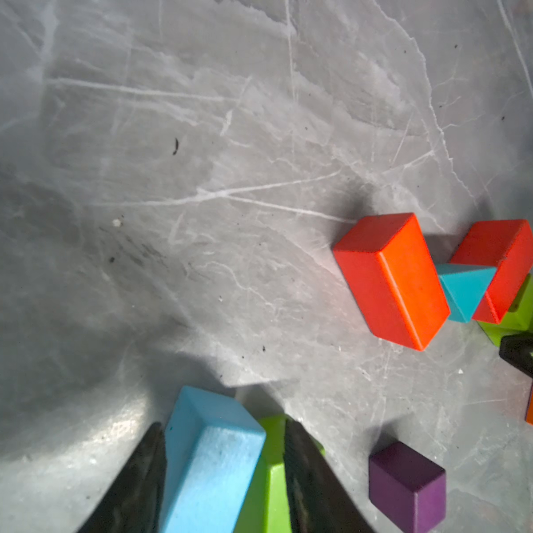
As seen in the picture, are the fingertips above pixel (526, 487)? Yep.
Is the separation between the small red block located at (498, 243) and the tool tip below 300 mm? Yep.
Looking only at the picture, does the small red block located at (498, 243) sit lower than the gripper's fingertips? Nope.
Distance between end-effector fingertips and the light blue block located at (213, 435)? Around 9 mm to the light blue block located at (213, 435).
